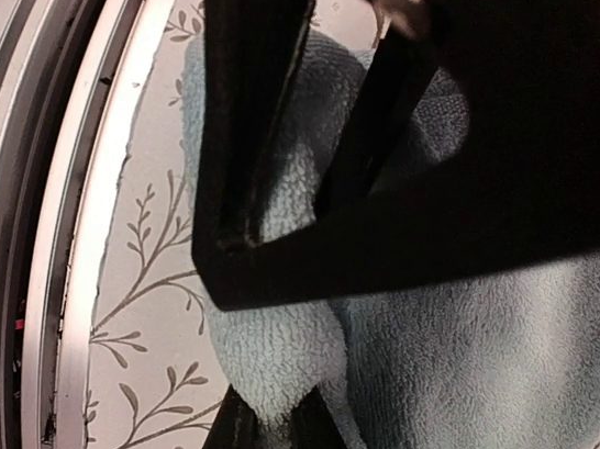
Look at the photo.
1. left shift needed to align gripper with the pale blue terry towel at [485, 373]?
no
